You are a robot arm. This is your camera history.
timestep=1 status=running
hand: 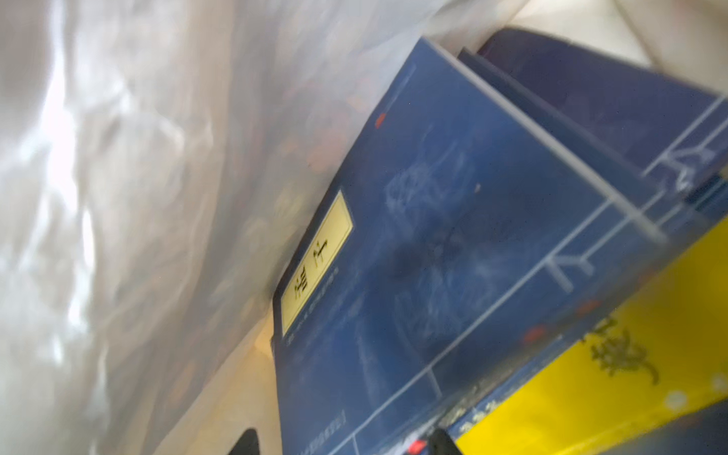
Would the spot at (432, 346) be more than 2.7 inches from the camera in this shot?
yes
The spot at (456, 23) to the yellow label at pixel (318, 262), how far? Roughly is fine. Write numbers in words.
five inches
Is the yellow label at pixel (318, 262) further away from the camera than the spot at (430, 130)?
yes
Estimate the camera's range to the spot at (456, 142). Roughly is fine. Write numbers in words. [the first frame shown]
five inches
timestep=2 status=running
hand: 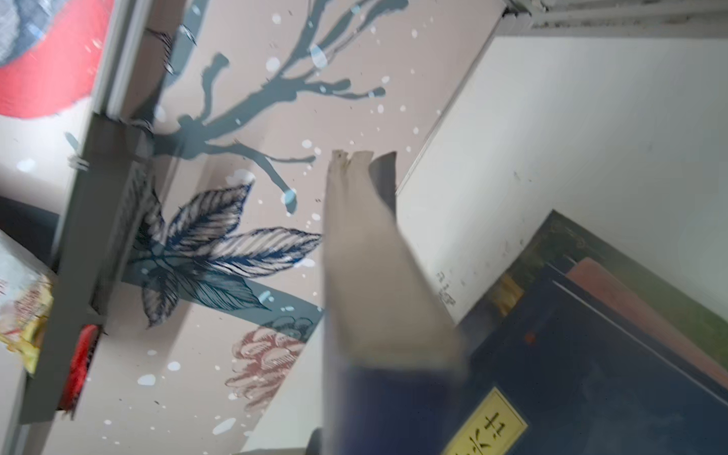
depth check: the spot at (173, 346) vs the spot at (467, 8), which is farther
the spot at (173, 346)
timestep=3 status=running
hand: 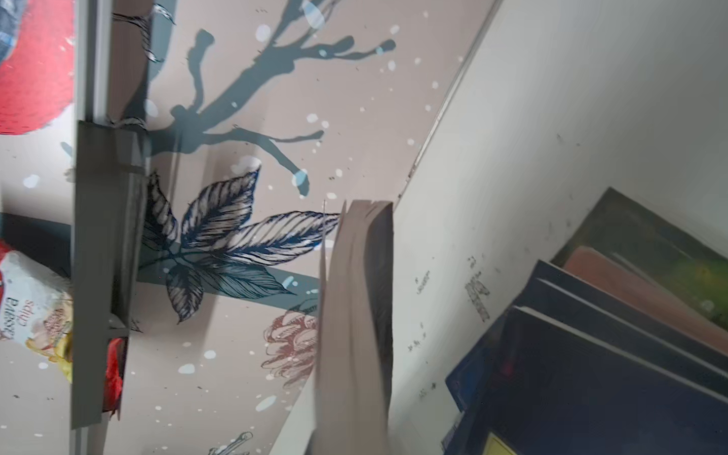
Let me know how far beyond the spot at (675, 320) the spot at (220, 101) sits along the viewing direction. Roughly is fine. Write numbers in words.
eleven inches
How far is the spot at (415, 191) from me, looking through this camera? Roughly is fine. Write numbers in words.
twenty inches
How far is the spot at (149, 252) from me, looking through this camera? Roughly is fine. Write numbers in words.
twenty-one inches
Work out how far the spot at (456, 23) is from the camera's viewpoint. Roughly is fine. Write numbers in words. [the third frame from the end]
six inches
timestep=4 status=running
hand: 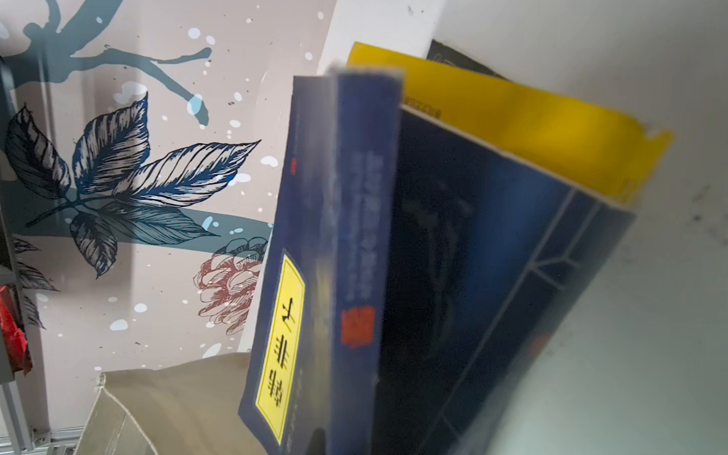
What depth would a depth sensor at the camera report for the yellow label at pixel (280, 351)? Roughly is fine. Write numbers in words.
six inches
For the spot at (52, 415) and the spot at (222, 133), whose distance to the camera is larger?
the spot at (52, 415)
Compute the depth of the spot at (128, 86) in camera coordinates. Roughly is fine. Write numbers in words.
eighteen inches
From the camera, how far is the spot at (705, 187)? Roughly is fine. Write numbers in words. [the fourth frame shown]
five inches
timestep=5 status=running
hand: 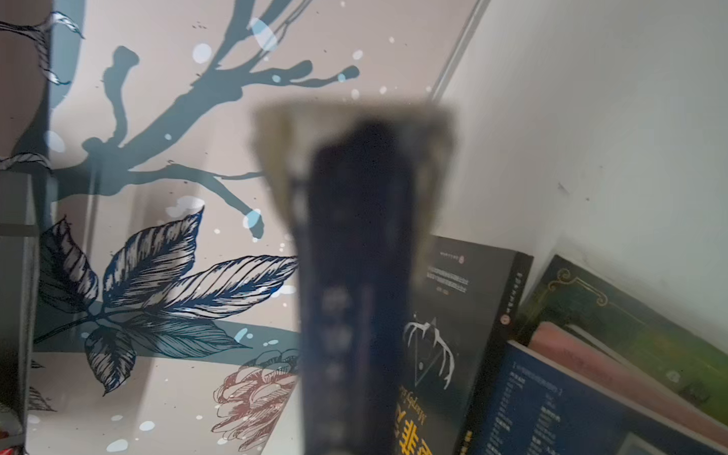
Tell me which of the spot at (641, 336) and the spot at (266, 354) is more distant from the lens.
the spot at (266, 354)
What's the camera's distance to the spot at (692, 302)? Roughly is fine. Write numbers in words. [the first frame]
four inches
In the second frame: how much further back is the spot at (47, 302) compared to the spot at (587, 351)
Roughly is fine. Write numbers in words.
seven inches
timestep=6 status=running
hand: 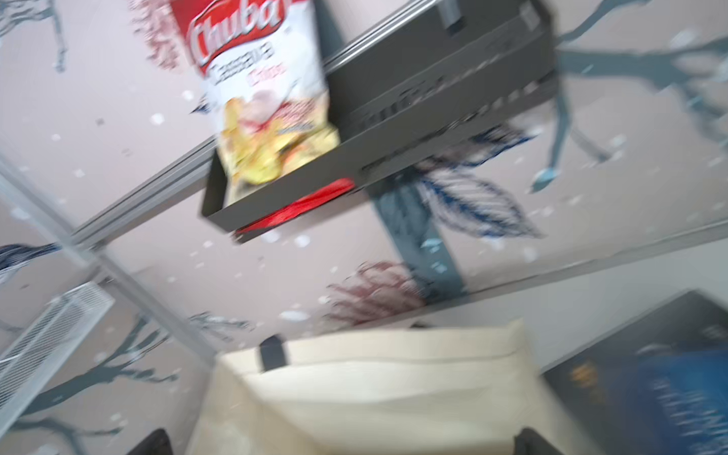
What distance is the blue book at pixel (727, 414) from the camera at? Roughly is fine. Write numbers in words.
thirteen inches
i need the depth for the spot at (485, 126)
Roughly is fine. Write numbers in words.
thirteen inches
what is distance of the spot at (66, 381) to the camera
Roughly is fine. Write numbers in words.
twenty-two inches
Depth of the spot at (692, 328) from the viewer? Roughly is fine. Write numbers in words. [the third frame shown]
seven inches
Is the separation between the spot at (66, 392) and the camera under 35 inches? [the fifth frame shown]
yes
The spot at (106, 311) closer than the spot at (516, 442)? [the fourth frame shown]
no
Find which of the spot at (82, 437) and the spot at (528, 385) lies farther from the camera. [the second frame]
the spot at (82, 437)
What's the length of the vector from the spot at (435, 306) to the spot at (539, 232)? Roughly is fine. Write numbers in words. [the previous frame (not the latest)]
four inches
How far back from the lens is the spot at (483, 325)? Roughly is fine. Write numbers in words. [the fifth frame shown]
nine inches
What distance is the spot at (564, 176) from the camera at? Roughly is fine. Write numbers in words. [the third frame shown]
twelve inches
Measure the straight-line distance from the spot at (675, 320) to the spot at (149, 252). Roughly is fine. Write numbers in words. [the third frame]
twenty-five inches
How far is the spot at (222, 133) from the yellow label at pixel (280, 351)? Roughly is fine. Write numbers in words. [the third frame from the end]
eighteen inches
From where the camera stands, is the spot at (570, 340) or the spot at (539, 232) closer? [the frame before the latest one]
the spot at (570, 340)
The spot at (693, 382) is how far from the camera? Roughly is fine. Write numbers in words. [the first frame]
four inches
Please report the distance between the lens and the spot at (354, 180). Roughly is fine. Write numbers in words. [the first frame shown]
seven inches
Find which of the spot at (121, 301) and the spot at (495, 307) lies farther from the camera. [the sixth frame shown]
the spot at (121, 301)
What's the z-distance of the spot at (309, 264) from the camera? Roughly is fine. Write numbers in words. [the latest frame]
twenty-six inches
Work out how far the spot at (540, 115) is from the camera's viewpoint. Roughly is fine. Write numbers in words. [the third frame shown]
thirteen inches
